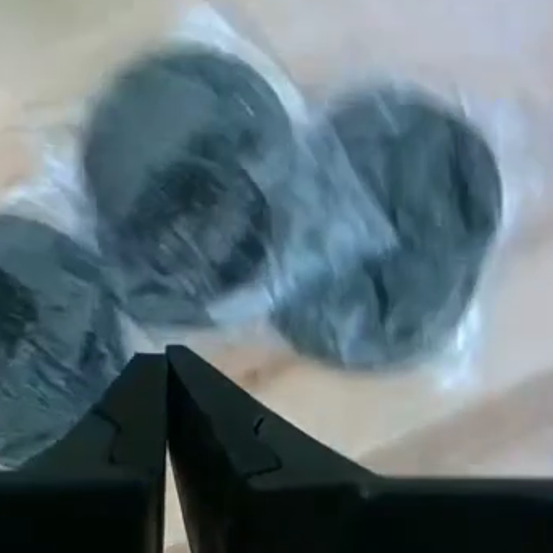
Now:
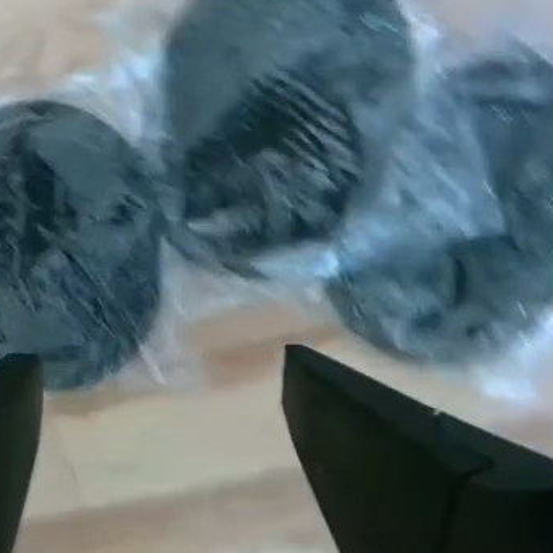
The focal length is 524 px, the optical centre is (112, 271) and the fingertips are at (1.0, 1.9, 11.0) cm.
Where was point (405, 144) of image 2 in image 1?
[297, 189]
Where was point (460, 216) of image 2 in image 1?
[362, 240]
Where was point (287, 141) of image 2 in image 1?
[197, 204]
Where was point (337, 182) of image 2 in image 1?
[250, 232]
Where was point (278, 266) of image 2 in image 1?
[220, 313]
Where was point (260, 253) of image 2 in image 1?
[201, 305]
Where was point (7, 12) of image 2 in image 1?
out of view
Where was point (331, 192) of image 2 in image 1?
[247, 241]
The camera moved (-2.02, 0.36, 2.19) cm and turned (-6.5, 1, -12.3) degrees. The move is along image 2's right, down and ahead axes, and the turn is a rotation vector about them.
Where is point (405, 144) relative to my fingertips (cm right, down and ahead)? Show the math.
Same point in image 1: (297, 189)
Lens distortion: small
With the camera's turn undone = (297, 189) rotated by (6.5, -1, 12.3) degrees = (310, 169)
Shift in x = 310 - 405 = -95 px
Pixels from centre = 310 - 112 = 198 px
Depth = (focal length × move right - pixels from centre × move ahead) / shift = (524 × (-2.02) - 198 × 2.19) / (-95) = (-1058.48 - 433.62) / (-95) = -1492.1 / (-95) = 15.7 cm
Right of the camera ≈ 8.9 cm
Down from the camera ≈ -3.9 cm
From the fingertips = (right, down, depth) - fingertips = (8.9, -3.9, 15.7) - (1.0, 1.9, 11.0) = (7.9, -5.8, 4.7) cm
Between the fingers? no
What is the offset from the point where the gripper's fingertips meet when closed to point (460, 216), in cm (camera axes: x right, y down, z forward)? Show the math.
Same point in image 1: (362, 240)
Lens distortion: small
With the camera's turn undone = (362, 240) rotated by (6.5, -1, 12.3) degrees = (360, 234)
Shift in x = 360 - 460 = -100 px
Pixels from centre = 360 - 112 = 248 px
Depth = (focal length × move right - pixels from centre × move ahead) / shift = (524 × (-2.02) - 248 × 2.19) / (-100) = (-1058.48 - 543.12) / (-100) = -1601.6 / (-100) = 16.0 cm
Right of the camera ≈ 10.8 cm
Down from the camera ≈ -1.7 cm
From the fingertips = (right, down, depth) - fingertips = (10.8, -1.7, 16.0) - (1.0, 1.9, 11.0) = (9.8, -3.6, 5.0) cm
Between the fingers? no
